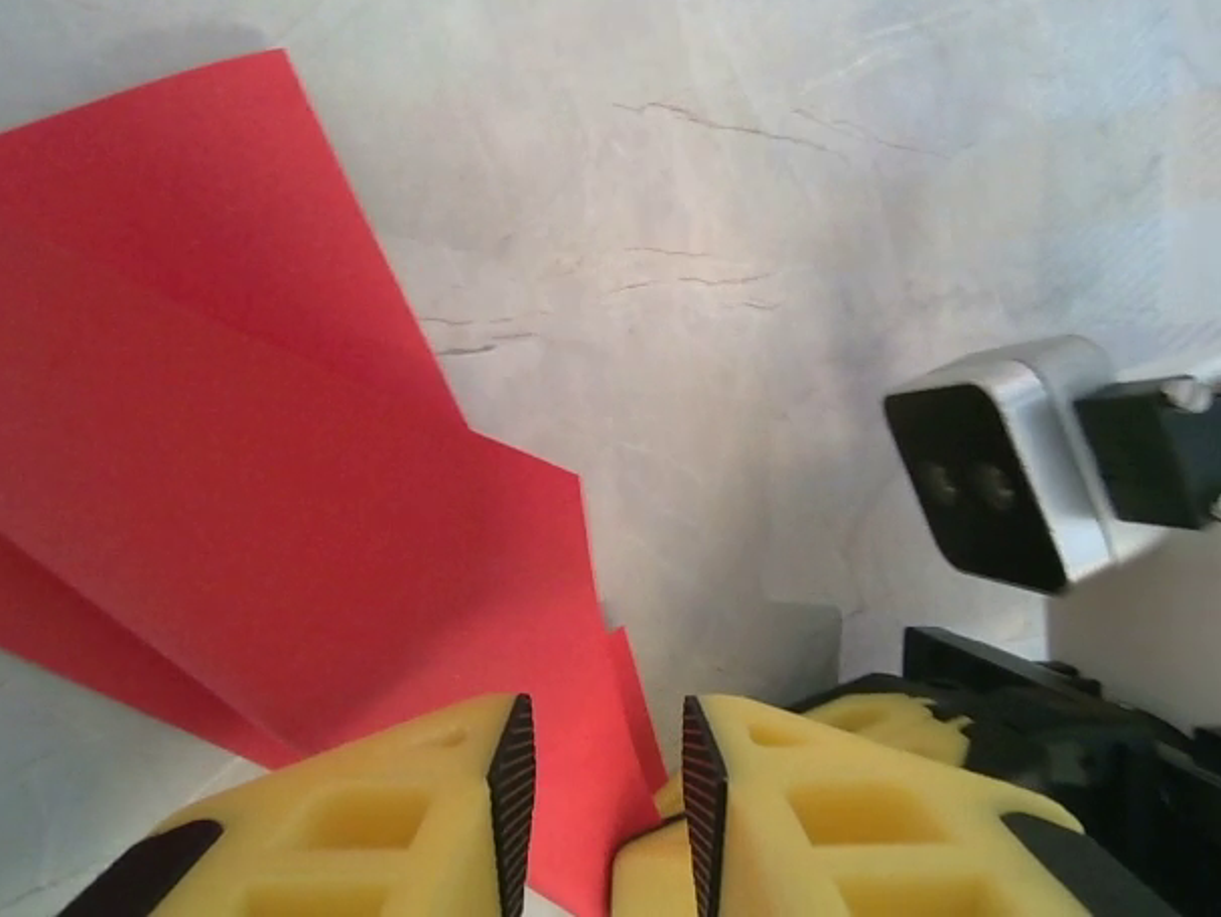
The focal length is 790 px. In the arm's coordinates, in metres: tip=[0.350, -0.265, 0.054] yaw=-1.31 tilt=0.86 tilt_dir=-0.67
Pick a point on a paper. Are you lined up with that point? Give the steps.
Paper: at (297, 563)
Where the gripper would land if it went straight down: (446, 673)
Offset right in the picture ~ -0.022 m
Offset up in the picture ~ 0.019 m
Picture right, in the arm's axes = (cos(yaw), sin(yaw)) = (cos(-1.31), sin(-1.31)) = (0.258, -0.966)
Picture up, in the arm's axes = (-sin(yaw), cos(yaw)) = (0.966, 0.258)
Move = offset right * picture right + offset up * picture up = -0.022 * (0.258, -0.966) + 0.019 * (0.966, 0.258) = (0.013, 0.026) m
Goal = tip + move = (0.350, -0.265) + (0.013, 0.026) = (0.363, -0.239) m
Length of the move = sqrt(0.013**2 + 0.026**2) = 0.029 m
Lined up (within 0.02 m)? 0.029 >= 0.02, so no
